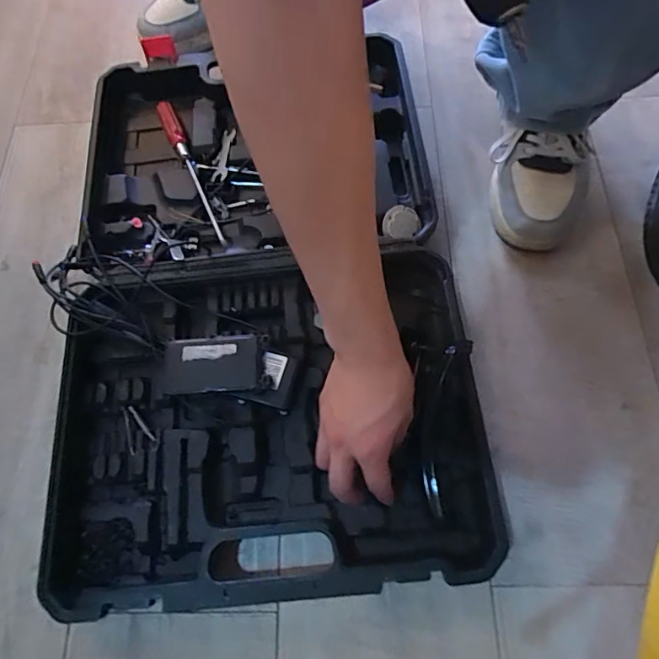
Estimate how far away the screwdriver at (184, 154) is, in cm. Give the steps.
Opposite edges: (160, 101), (226, 247)
True span across the line of sight: about 20.2 cm
Span in pixels = sqrt((226 - 160)^2 + (247 - 101)^2) = 160 px
Focal length: about 470 px
Distance = focal length * true span / span in pixels = 470 * 20.2 / 160 = 59.3 cm
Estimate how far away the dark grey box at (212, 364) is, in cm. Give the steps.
Opposite edges: (162, 368), (261, 362)
True span across the line of sight: about 10.2 cm
Span in pixels = sqrt((261 - 162)^2 + (368 - 362)^2) = 99 px
Distance = focal length * true span / span in pixels = 470 * 10.2 / 99 = 48.4 cm
